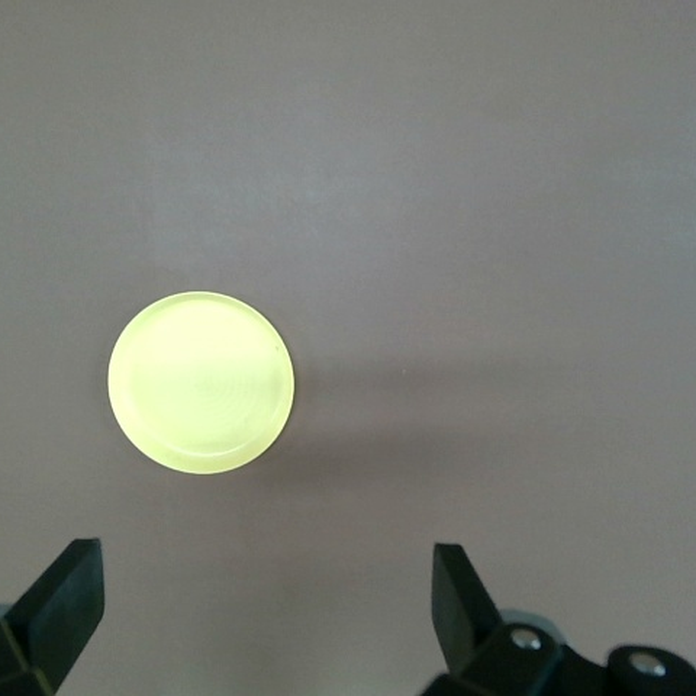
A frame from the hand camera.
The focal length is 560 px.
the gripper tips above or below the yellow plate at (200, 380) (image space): below
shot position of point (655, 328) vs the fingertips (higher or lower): higher
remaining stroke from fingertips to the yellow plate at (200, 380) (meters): 0.41
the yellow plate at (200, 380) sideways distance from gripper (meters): left by 0.10
